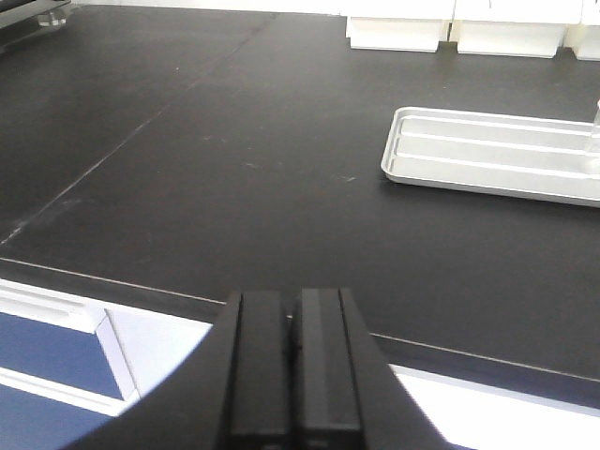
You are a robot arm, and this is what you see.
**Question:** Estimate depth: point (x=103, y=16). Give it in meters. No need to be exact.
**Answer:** 0.93 m

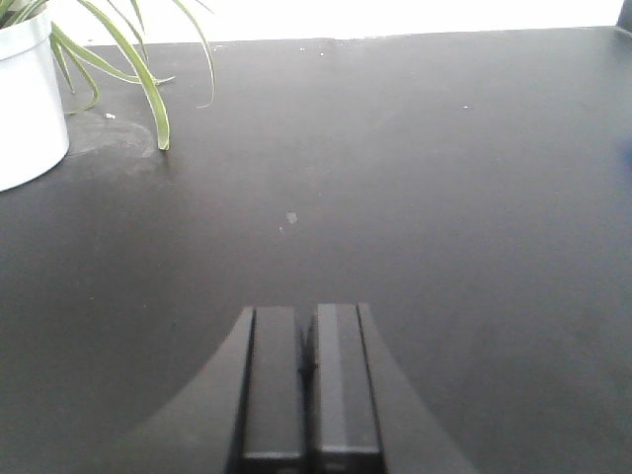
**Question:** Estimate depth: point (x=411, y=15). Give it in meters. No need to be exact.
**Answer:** 0.75 m

